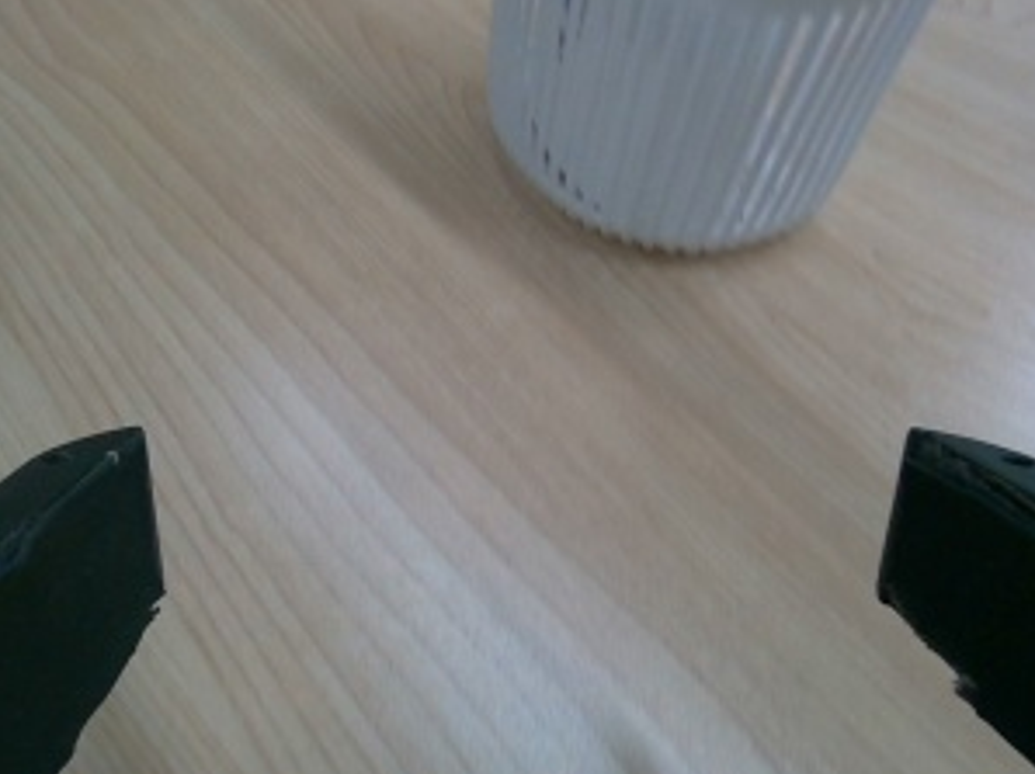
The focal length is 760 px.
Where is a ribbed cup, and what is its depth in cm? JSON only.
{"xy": [696, 112], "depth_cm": 19.2}
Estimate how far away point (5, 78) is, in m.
0.29
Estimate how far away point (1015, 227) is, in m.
0.25
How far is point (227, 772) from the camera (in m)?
0.15
